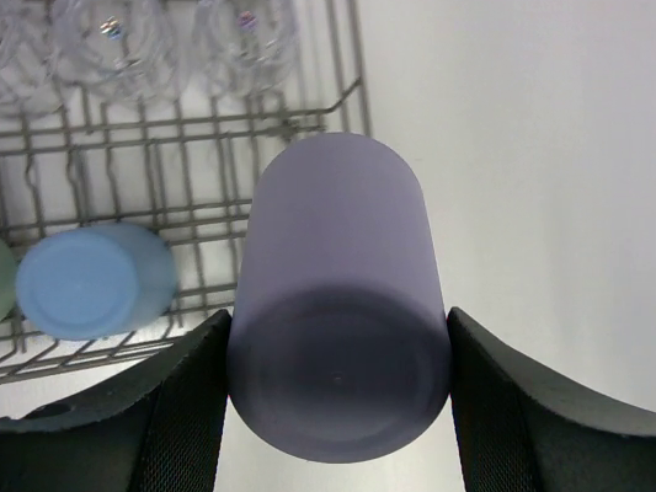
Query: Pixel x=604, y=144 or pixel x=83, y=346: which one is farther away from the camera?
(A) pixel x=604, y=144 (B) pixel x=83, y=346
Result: A
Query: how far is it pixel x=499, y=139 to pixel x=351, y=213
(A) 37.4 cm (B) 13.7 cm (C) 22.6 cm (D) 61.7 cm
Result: A
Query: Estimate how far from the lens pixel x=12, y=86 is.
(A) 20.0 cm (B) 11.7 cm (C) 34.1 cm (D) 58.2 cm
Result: C
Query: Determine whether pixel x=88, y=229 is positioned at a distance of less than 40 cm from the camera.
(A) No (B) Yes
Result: B
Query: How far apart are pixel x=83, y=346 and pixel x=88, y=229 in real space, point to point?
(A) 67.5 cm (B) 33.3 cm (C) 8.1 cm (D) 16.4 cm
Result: D
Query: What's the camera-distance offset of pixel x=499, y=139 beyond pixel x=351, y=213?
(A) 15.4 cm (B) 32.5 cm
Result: B
